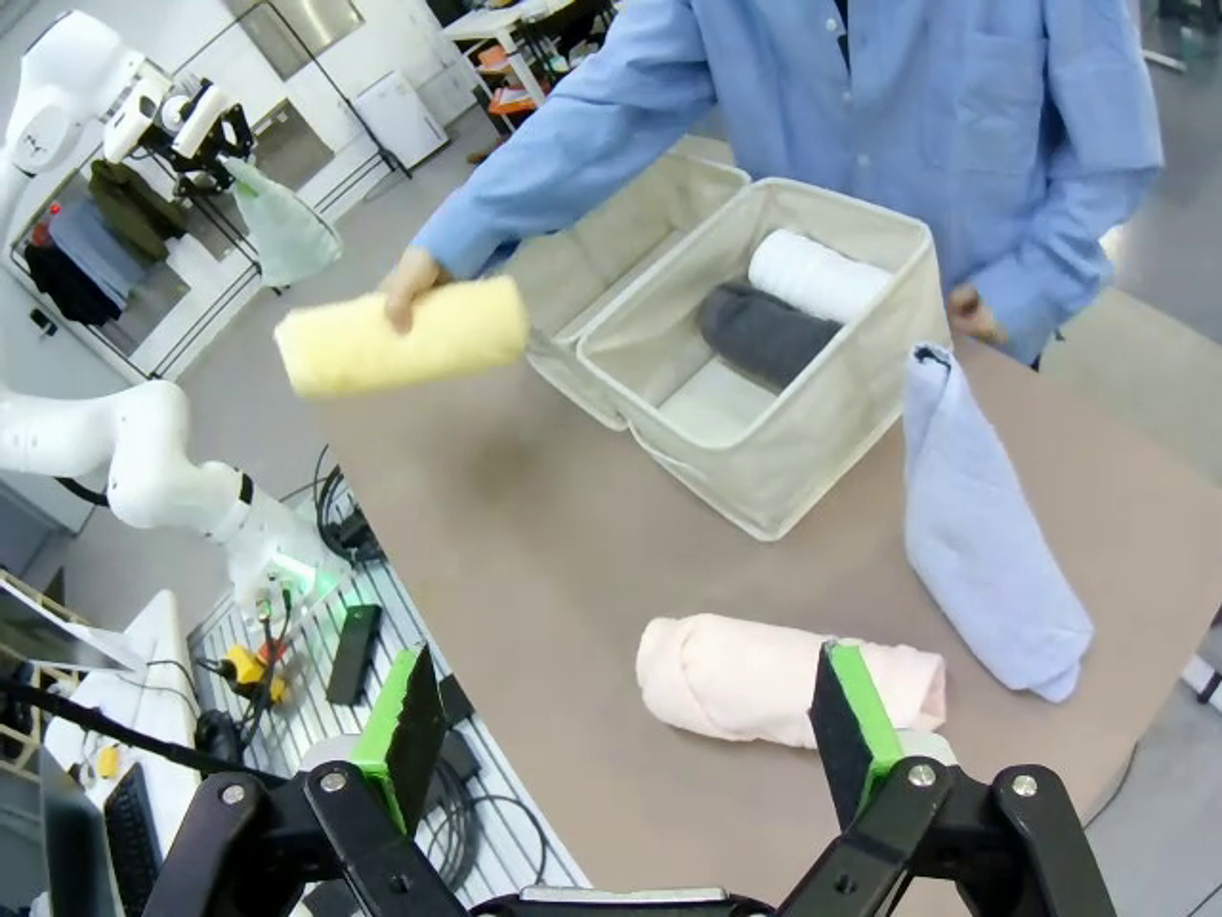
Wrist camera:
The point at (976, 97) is 22.3 centimeters above the table.
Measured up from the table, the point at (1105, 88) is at 23.2 centimeters.
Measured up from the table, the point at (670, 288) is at 11.2 centimeters.
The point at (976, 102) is 21.8 centimeters above the table.
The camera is 53.6 centimeters above the table.
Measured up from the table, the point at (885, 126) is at 18.7 centimeters.
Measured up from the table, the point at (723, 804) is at 0.0 centimeters.
